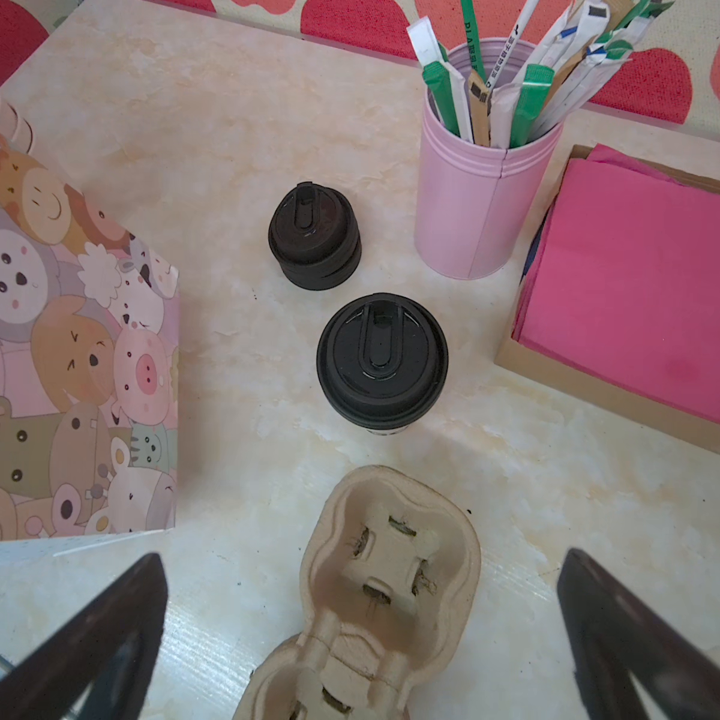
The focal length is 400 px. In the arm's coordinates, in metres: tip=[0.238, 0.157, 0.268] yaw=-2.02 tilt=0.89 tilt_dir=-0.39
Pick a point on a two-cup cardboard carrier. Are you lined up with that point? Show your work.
Two-cup cardboard carrier: pixel (394, 555)
Where the gripper would land if lowered straight down: (381, 554)
Error right in the image ≈ 0.009 m
Error up in the image ≈ -0.001 m
Image right, in the arm's axes = (cos(yaw), sin(yaw)) = (cos(-2.02), sin(-2.02)) = (-0.434, -0.901)
Image up, in the arm's axes = (-sin(yaw), cos(yaw)) = (0.901, -0.434)
Move = error right × image right + error up × image up = 0.009 × (-0.434, -0.901) + (-0.001) × (0.901, -0.434) = (-0.005, -0.008) m
Target = tip + move = (0.238, 0.157) + (-0.005, -0.008) = (0.233, 0.149) m
Length of the move = √((-0.005)² + (-0.008)²) = 0.009 m
Lined up (within 0.02 m)? 0.009 < 0.02, so yes
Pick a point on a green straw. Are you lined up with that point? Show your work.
Green straw: pixel (471, 36)
Where the gripper would land if lowered straight down: (381, 554)
Error right in the image ≈ 0.075 m
Error up in the image ≈ 0.326 m
Image right, in the arm's axes = (cos(yaw), sin(yaw)) = (cos(-2.02), sin(-2.02)) = (-0.434, -0.901)
Image up, in the arm's axes = (-sin(yaw), cos(yaw)) = (0.901, -0.434)
Move = error right × image right + error up × image up = 0.075 × (-0.434, -0.901) + 0.326 × (0.901, -0.434) = (0.261, -0.209) m
Target = tip + move = (0.238, 0.157) + (0.261, -0.209) = (0.499, -0.052) m
Length of the move = √(0.261² + (-0.209)²) = 0.334 m
Lined up (within 0.02 m)? 0.334 ≥ 0.02, so no
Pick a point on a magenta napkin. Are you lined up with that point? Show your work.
Magenta napkin: pixel (671, 298)
Where the gripper would land if lowered straight down: (381, 554)
Error right in the image ≈ 0.247 m
Error up in the image ≈ 0.183 m
Image right, in the arm's axes = (cos(yaw), sin(yaw)) = (cos(-2.02), sin(-2.02)) = (-0.434, -0.901)
Image up, in the arm's axes = (-sin(yaw), cos(yaw)) = (0.901, -0.434)
Move = error right × image right + error up × image up = 0.247 × (-0.434, -0.901) + 0.183 × (0.901, -0.434) = (0.058, -0.302) m
Target = tip + move = (0.238, 0.157) + (0.058, -0.302) = (0.296, -0.145) m
Length of the move = √(0.058² + (-0.302)²) = 0.308 m
Lined up (within 0.02 m)? 0.308 ≥ 0.02, so no
